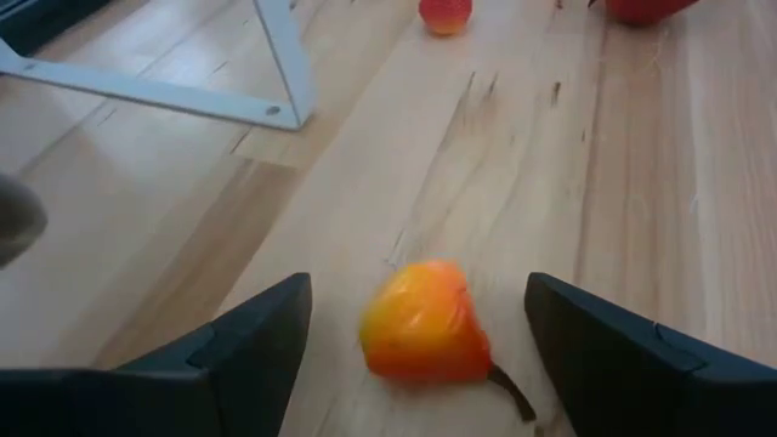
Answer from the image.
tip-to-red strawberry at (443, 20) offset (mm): right: 16, up: 84, forward: 121
